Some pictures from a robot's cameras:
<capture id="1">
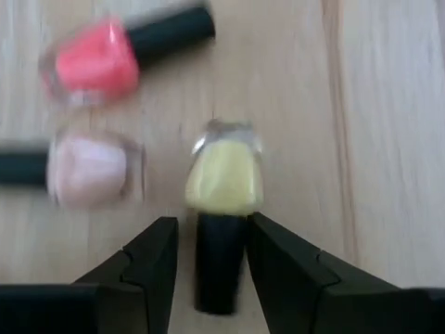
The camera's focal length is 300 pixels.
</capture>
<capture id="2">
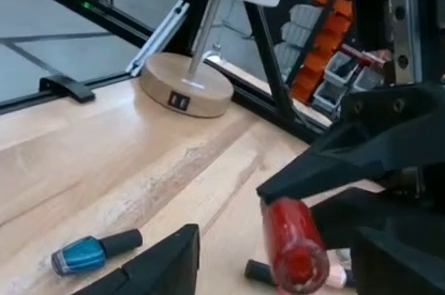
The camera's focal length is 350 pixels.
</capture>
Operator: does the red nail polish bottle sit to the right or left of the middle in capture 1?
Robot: Left
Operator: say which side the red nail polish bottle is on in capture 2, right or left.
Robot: Right
